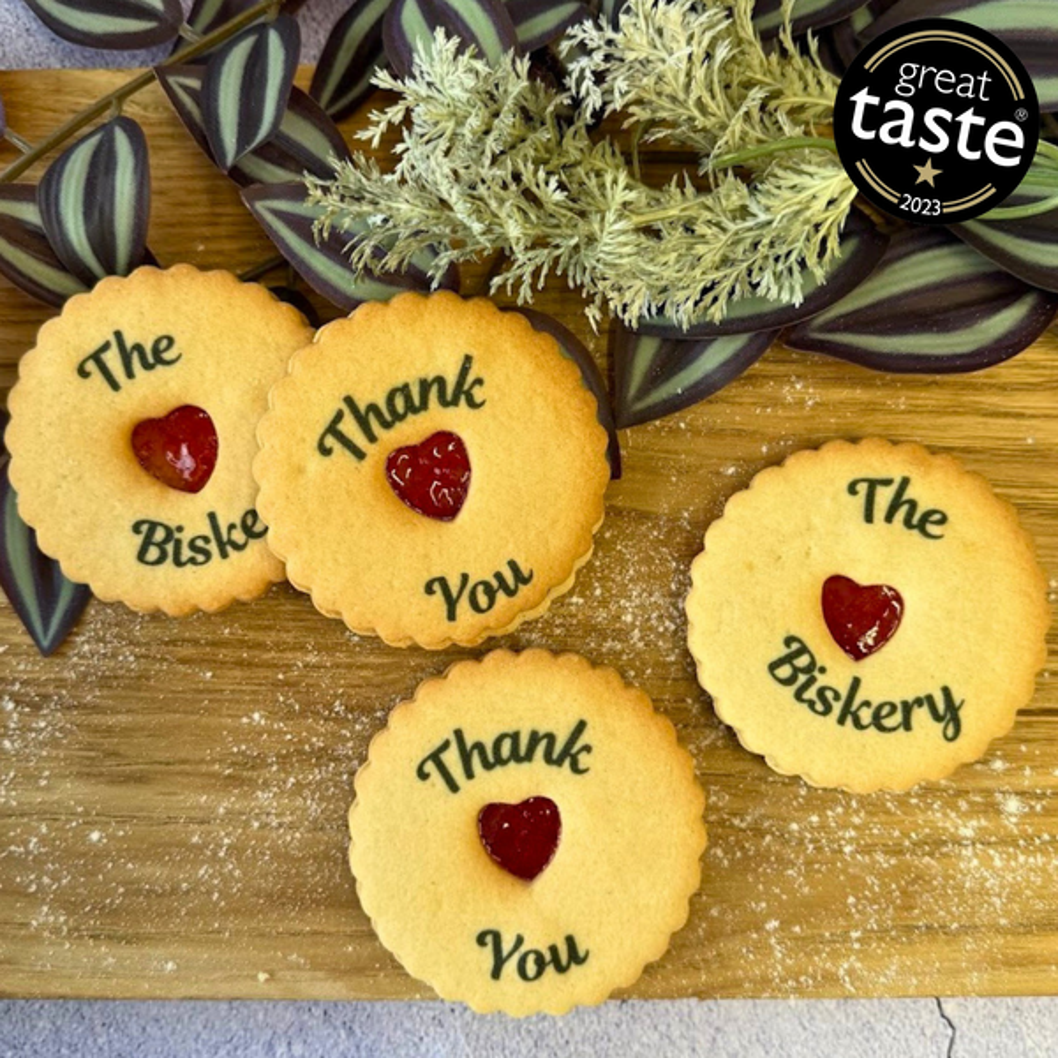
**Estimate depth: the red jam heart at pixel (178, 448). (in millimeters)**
288

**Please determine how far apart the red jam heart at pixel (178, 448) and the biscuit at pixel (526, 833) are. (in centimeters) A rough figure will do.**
9

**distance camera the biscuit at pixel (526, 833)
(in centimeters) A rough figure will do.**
29

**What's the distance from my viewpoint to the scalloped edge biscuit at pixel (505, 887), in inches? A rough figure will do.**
11

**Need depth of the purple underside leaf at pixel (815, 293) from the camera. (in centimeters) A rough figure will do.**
29

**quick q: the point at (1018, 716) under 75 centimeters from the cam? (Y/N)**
Y

